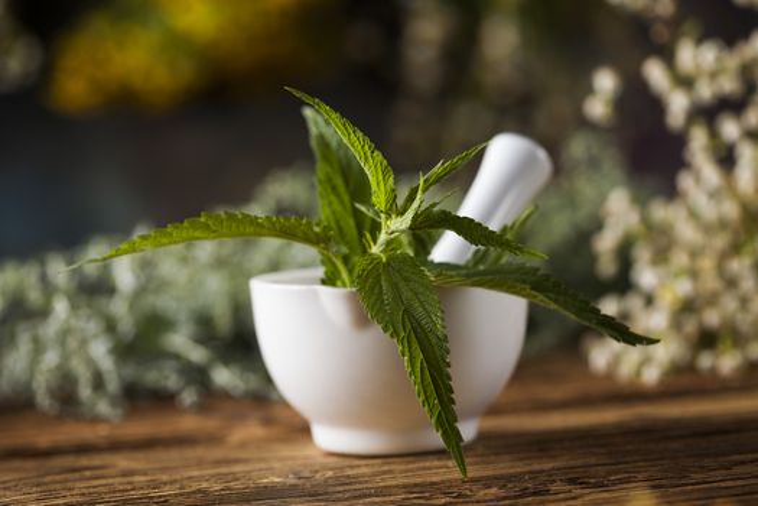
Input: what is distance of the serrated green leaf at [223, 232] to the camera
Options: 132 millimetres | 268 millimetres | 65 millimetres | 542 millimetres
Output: 542 millimetres
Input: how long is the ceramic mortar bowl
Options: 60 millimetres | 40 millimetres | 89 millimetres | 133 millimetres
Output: 89 millimetres
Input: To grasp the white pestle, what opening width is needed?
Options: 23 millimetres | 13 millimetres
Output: 23 millimetres
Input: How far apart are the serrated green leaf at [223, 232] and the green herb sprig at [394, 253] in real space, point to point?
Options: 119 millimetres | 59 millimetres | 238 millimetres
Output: 59 millimetres
